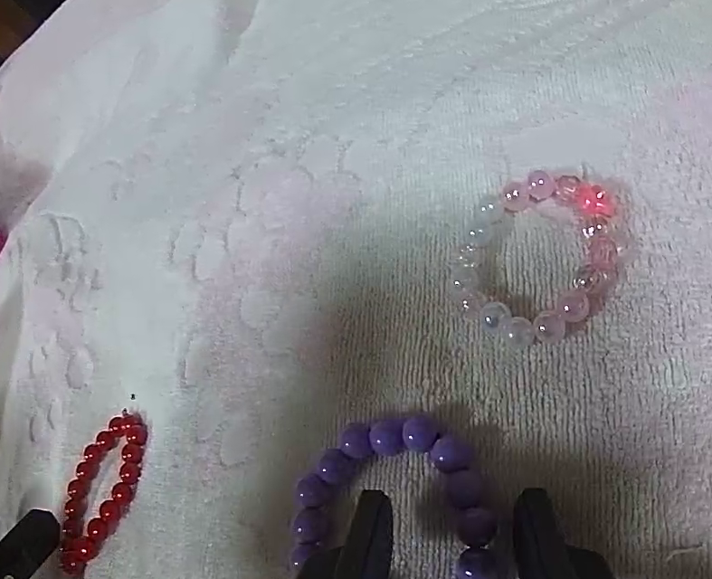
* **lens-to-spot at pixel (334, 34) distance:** 26.2 cm
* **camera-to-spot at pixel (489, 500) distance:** 12.1 cm
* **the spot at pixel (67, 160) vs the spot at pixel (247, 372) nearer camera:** the spot at pixel (247, 372)
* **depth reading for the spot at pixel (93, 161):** 39.9 cm
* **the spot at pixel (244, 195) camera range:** 22.9 cm
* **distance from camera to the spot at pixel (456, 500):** 12.3 cm
